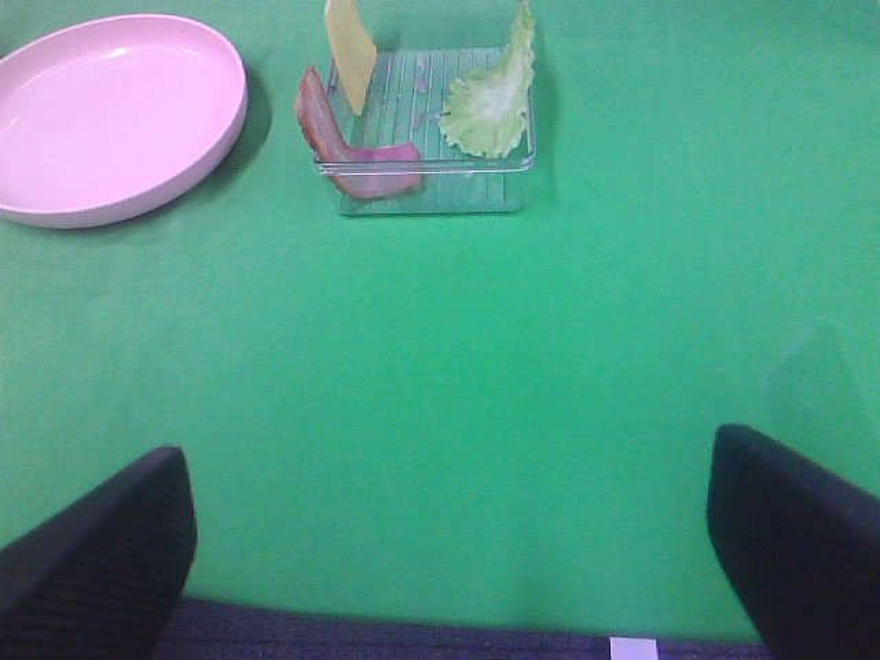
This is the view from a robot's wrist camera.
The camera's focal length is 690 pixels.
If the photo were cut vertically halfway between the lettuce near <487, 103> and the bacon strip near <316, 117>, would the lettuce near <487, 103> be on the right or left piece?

right

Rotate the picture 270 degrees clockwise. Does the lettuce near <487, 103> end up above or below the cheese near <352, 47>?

above

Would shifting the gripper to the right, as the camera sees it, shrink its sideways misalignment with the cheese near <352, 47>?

no

